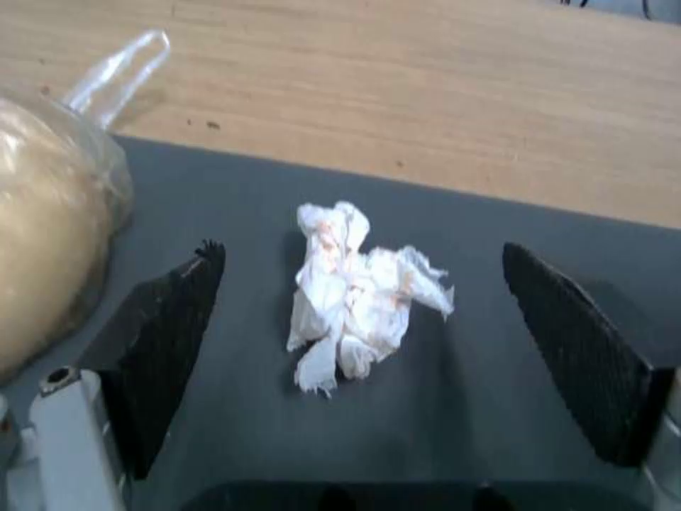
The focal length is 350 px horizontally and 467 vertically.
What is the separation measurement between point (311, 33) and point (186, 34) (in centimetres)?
8.5

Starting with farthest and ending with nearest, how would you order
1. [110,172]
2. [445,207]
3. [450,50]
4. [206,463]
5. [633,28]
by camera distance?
[633,28] > [450,50] > [445,207] > [110,172] > [206,463]

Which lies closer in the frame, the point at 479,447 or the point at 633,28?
the point at 479,447

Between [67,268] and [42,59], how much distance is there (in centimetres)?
14.7

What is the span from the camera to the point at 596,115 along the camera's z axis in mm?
252

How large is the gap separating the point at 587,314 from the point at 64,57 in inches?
10.69

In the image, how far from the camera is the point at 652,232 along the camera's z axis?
0.194 m

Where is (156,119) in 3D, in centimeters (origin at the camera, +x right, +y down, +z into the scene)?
(-10.0, -5.5, 18.7)

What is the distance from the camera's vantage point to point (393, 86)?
232mm

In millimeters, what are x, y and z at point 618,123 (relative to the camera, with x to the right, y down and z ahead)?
(204, -71, 251)

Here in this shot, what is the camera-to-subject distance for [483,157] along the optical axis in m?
0.207

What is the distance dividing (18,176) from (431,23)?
0.930 feet

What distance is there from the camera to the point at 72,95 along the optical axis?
6.74 inches

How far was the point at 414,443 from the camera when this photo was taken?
0.395 ft

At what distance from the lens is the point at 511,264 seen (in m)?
0.121

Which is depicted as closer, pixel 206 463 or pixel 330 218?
pixel 206 463

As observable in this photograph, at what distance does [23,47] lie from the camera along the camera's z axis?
20.4cm

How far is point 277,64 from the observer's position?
0.746 ft

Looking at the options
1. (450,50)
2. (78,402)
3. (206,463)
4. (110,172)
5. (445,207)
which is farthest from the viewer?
(450,50)

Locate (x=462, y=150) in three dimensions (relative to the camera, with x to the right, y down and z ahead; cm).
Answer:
(7.3, -4.7, 20.8)

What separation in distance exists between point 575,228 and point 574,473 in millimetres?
104

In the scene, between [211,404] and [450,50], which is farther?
[450,50]

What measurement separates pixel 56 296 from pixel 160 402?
0.060 meters
